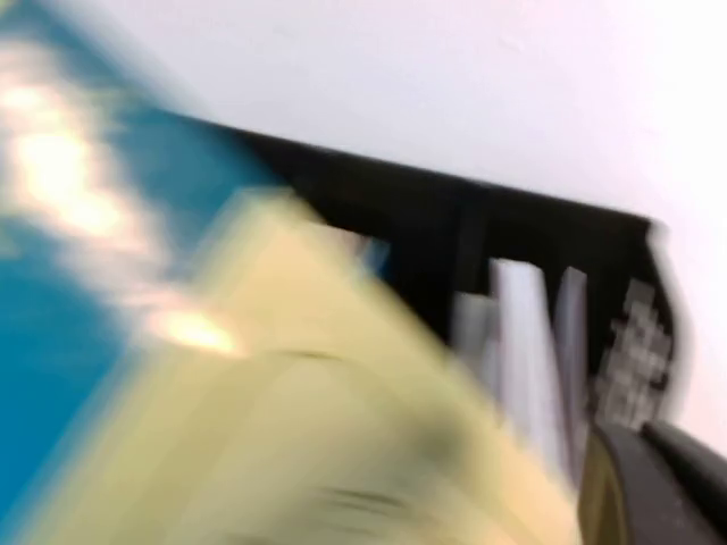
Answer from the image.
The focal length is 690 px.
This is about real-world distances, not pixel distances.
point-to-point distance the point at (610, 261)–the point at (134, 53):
281 millimeters
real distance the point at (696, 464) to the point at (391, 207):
276 millimeters
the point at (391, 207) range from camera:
364 millimeters
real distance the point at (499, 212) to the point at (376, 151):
77 millimeters
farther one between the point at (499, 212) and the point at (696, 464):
The point at (499, 212)
